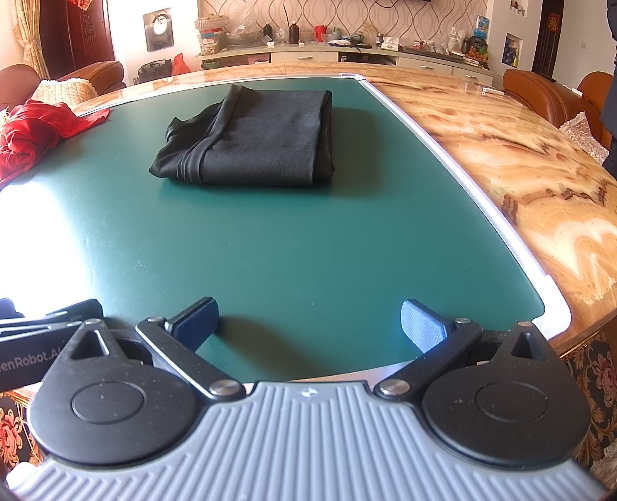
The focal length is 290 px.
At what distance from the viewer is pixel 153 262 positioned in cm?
17.7

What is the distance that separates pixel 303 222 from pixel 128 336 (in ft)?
0.487

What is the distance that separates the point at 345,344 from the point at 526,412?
0.106 meters

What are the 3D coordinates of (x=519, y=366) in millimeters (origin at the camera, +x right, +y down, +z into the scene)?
(54, 29, 57)

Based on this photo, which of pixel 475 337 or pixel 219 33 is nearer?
pixel 475 337

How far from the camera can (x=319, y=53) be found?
1931 mm

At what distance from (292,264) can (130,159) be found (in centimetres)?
25.3

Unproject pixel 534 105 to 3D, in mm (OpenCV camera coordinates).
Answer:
(1233, -835, 1071)

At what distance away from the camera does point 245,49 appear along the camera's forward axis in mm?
1758

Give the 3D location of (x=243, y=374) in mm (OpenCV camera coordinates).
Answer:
(-34, 59, 131)

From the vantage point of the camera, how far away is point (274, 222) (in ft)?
0.674

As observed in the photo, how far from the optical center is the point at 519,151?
36.3cm

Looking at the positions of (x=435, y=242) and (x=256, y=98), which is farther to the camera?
(x=256, y=98)

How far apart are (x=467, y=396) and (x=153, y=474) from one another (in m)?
0.066

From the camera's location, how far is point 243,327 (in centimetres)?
14.9

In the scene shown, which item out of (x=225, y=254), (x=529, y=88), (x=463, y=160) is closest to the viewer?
(x=225, y=254)

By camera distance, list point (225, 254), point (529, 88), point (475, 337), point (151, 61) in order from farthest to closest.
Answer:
point (151, 61) > point (529, 88) > point (225, 254) > point (475, 337)

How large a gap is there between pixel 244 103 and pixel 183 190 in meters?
0.153

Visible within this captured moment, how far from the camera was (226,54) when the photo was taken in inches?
67.71

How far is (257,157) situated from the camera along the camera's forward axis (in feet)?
0.733

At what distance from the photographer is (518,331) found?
0.074 metres

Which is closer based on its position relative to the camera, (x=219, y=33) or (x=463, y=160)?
(x=463, y=160)

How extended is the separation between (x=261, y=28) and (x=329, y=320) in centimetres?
244.4
